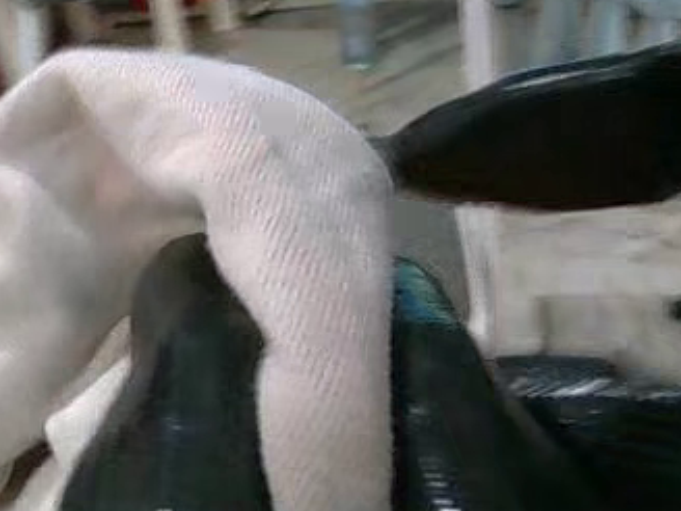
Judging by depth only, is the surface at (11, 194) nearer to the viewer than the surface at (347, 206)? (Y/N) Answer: N
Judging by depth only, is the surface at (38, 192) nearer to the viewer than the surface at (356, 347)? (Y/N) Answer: N
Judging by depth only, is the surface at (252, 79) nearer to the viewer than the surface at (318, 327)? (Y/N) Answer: N
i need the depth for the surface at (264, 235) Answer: about 2.7in
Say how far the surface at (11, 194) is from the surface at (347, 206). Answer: about 1.7in
